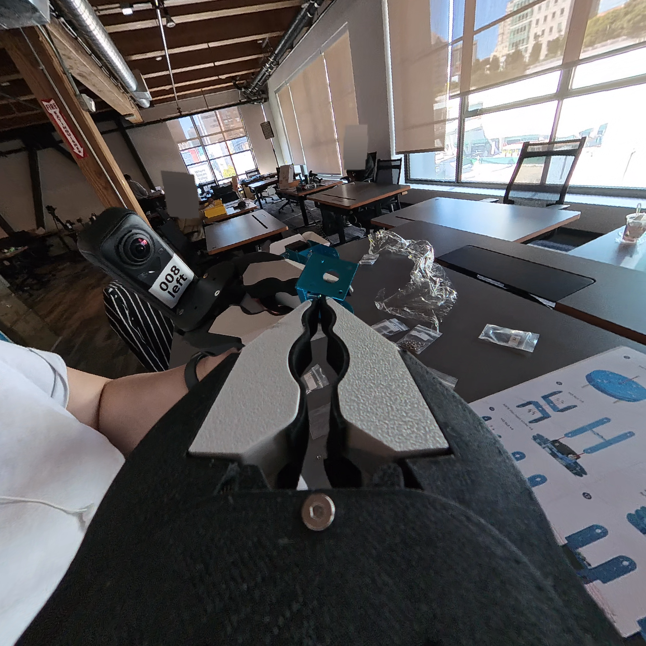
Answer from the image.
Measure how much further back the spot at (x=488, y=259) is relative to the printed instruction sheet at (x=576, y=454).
Roughly 12.7 inches farther from the camera.
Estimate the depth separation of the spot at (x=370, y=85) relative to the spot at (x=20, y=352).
The spot at (x=370, y=85) is farther by 166.0 inches.
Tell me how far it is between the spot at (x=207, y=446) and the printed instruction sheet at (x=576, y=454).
About 12.4 inches apart.
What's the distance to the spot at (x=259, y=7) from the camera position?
Estimated at 160.9 inches.
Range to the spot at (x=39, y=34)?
Roughly 89.8 inches.
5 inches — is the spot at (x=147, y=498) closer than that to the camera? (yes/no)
yes
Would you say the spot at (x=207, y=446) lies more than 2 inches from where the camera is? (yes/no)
yes
